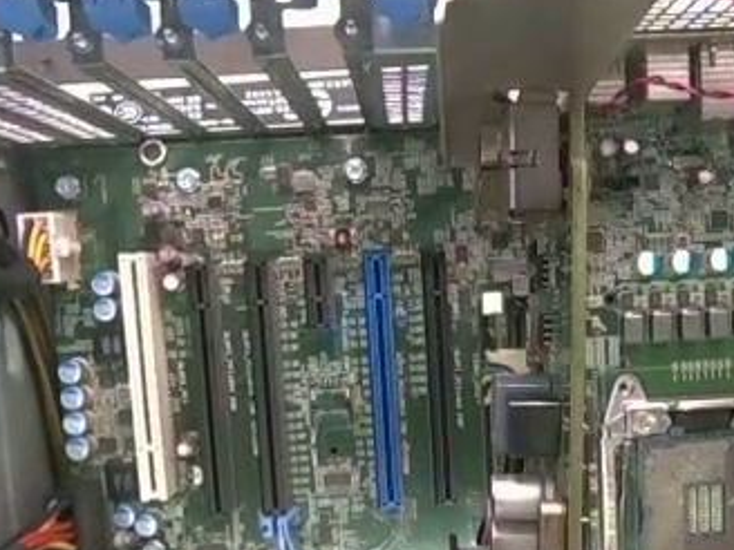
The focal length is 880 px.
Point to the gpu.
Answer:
[529,421]

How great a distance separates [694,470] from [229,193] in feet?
0.639

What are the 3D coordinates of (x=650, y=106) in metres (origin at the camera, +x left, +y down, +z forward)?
(-0.096, -0.057, 0.297)

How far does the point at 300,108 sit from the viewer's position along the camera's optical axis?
0.276m

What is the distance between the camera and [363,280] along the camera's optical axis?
31.5 centimetres

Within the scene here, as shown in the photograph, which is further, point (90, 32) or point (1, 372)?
point (1, 372)

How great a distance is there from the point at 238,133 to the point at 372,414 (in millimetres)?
108

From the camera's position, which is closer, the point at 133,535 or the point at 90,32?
the point at 90,32

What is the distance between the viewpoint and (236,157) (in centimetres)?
32.0

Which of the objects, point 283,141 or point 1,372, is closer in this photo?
point 1,372

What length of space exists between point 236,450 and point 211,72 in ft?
0.472

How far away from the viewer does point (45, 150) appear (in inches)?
12.69

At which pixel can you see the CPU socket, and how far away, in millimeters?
[708,497], 307 millimeters

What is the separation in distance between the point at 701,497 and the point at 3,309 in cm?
25.2

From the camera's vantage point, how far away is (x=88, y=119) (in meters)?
0.278

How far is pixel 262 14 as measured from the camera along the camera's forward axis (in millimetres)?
209

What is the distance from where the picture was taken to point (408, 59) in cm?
21.4

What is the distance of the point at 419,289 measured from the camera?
0.314 m

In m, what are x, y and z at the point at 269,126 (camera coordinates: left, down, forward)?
(0.031, -0.048, 0.304)
